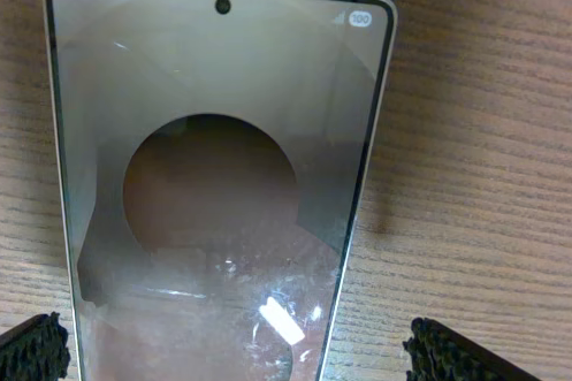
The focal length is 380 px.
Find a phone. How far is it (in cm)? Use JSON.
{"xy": [218, 91], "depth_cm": 9.1}
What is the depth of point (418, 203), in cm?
11.1
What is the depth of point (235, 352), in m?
0.124
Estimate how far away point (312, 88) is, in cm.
9.2
